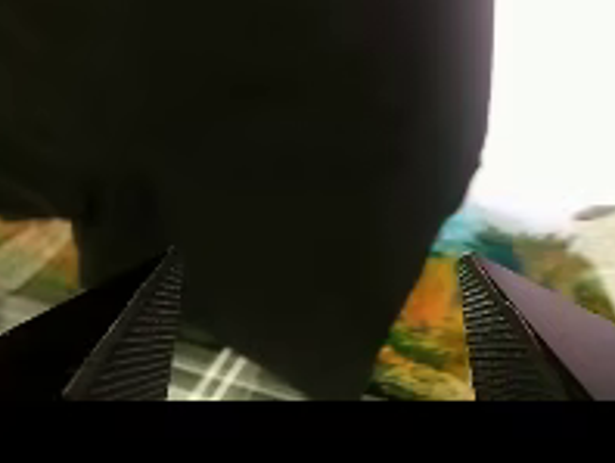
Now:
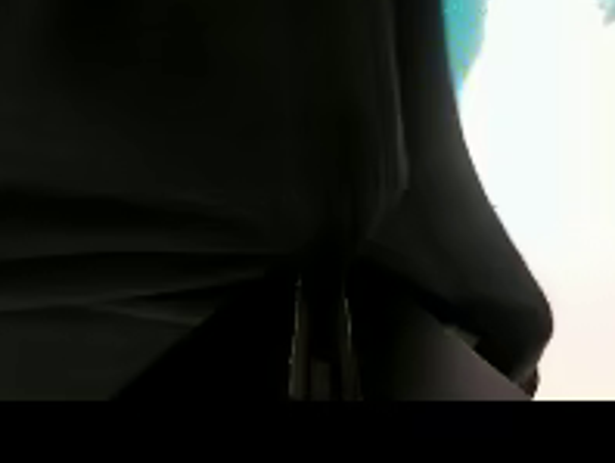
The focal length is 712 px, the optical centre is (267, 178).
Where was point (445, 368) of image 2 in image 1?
on the gripper
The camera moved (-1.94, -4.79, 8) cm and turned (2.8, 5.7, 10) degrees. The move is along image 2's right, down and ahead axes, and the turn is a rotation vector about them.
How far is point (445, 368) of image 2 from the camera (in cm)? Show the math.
Match in image 1: it moves with the camera, so can't triangulate
Depth by eye ≈ 11.1 cm
